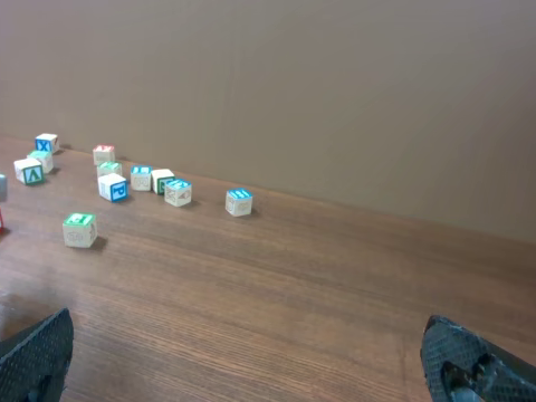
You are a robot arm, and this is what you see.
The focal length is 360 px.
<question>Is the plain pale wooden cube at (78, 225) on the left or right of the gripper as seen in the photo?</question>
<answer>In the photo, the plain pale wooden cube at (78, 225) is found to the left of the gripper.</answer>
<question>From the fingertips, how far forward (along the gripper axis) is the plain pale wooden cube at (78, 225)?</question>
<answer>To be level with the plain pale wooden cube at (78, 225), the gripper must still advance 30.1 centimeters.</answer>
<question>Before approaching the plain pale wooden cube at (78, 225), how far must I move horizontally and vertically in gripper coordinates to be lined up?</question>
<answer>The in-plane displacement from the gripper axis to the plain pale wooden cube at (78, 225) amounts to 20.1 centimeters left and 13.2 centimeters down.</answer>
